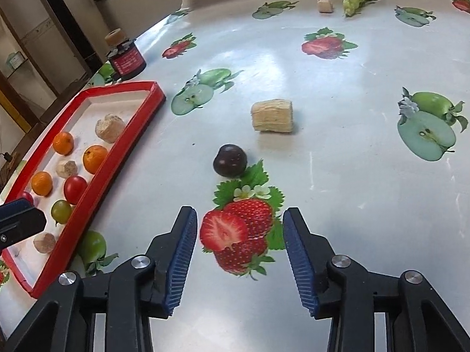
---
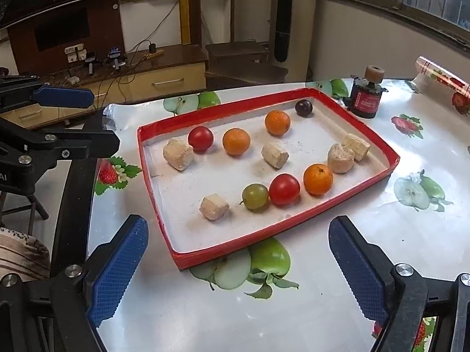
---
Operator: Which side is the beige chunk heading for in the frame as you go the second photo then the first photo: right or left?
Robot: right
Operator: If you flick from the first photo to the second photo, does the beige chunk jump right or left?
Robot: left
